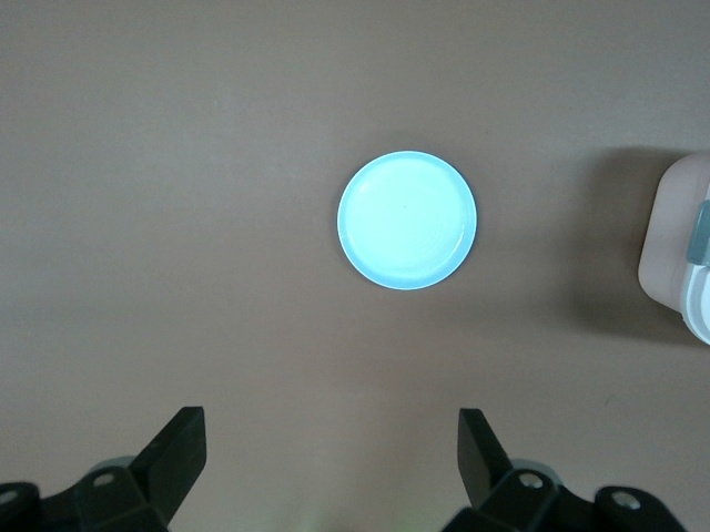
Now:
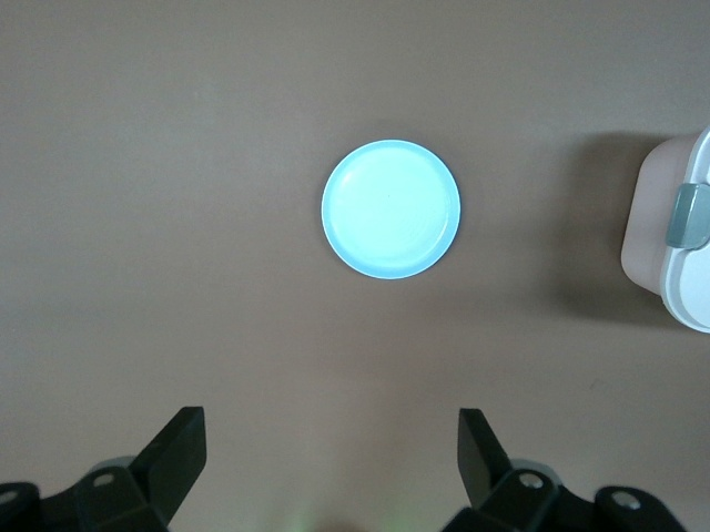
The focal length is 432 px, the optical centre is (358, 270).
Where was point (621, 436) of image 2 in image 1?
[636, 452]
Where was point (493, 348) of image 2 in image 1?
[506, 361]
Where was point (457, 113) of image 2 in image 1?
[475, 125]
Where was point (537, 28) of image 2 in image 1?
[557, 41]
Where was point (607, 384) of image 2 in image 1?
[622, 399]
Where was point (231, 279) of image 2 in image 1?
[246, 287]
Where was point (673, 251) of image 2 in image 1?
[695, 268]
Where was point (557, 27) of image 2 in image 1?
[577, 41]
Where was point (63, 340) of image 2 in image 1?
[79, 343]
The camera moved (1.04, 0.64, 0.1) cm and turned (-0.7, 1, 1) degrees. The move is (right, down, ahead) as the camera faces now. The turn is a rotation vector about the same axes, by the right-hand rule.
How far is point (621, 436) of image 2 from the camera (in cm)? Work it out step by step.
Same point in image 1: (636, 452)
Lens distortion: small
With the camera's turn undone = (636, 452) rotated by (0.7, -1, -1) degrees = (627, 439)
Disparity in x = 627 - 621 = 6 px, too small to triangulate
Depth by eye ~ 64.1 cm
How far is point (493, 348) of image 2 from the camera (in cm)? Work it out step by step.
Same point in image 1: (506, 361)
Lens distortion: small
With the camera's turn undone = (506, 361) rotated by (0.7, -1, -1) degrees = (499, 352)
Disparity in x = 499 - 493 = 6 px, too small to triangulate
Depth by eye ~ 62.5 cm
